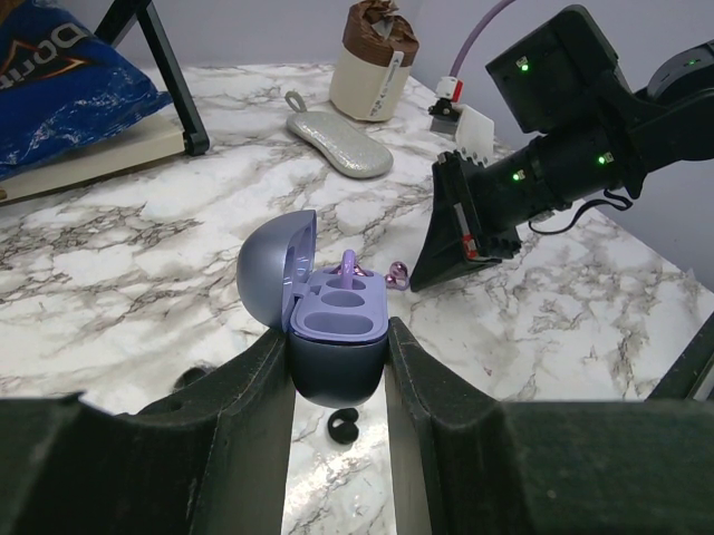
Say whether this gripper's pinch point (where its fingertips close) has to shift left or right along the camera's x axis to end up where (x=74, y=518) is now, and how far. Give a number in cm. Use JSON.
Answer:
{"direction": "left", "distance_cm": 2.0}

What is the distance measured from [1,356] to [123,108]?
0.23 meters

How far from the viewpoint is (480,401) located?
7.7 cm

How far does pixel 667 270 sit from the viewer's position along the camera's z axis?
1.968 ft

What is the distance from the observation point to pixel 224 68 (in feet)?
2.19

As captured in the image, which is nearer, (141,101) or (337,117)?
(141,101)

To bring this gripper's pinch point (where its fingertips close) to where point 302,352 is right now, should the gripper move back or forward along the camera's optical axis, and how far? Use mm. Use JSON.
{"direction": "back", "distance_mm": 32}

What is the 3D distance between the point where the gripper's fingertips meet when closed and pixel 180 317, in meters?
0.24

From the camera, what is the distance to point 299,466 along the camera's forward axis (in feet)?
0.94

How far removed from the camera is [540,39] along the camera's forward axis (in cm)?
28.5

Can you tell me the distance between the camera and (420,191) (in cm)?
56.8

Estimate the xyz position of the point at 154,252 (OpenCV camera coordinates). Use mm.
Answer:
(-180, -18, 380)

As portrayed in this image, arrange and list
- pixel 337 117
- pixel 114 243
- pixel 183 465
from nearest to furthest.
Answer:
pixel 183 465 < pixel 114 243 < pixel 337 117

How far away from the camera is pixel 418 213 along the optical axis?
532 millimetres

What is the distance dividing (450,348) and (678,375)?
268 mm

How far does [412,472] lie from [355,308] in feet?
0.20

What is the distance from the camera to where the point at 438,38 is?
840 millimetres

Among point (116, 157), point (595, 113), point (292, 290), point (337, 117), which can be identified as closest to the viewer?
point (292, 290)

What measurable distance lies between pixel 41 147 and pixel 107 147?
2.33 inches

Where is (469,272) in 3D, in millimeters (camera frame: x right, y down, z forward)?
(100, 0, 399)

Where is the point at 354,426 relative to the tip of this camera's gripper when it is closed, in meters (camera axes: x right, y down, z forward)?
(0.002, 0.090, 0.160)

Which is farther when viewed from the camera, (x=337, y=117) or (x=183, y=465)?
(x=337, y=117)

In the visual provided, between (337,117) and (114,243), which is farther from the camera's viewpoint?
(337,117)

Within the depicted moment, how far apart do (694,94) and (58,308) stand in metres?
0.45

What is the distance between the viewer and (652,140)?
27.5 cm

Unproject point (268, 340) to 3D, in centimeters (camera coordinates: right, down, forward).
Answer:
(-2.5, 1.8, 11.8)

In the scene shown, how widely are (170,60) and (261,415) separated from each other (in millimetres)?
488
